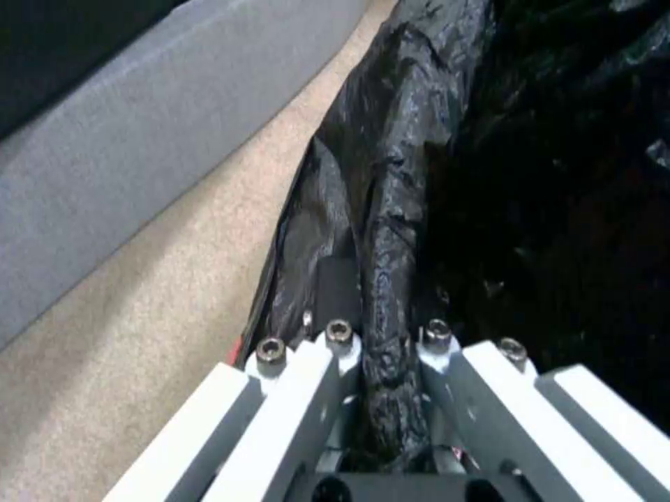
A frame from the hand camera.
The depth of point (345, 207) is 13.5 cm.
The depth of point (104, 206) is 43.8 cm.
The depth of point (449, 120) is 11.8 cm.
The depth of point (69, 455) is 36.3 cm.
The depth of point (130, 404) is 38.8 cm.
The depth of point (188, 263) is 47.8 cm.
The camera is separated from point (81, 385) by 39.6 cm.
